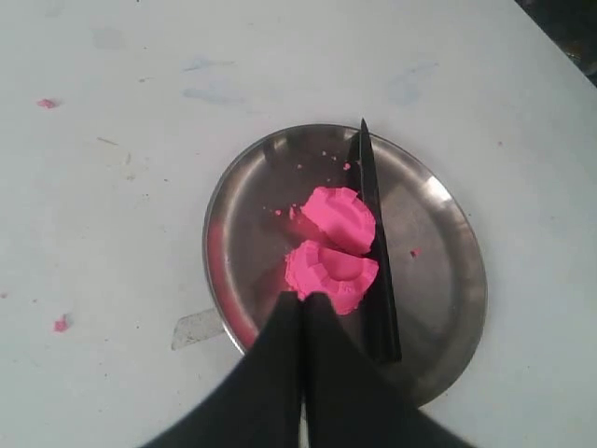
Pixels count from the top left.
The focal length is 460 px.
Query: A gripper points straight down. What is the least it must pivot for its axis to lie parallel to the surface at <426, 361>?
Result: about 82 deg
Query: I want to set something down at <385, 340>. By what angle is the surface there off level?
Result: about 2 deg
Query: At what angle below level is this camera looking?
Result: about 59 deg
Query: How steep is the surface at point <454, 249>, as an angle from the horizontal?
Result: about 26 deg
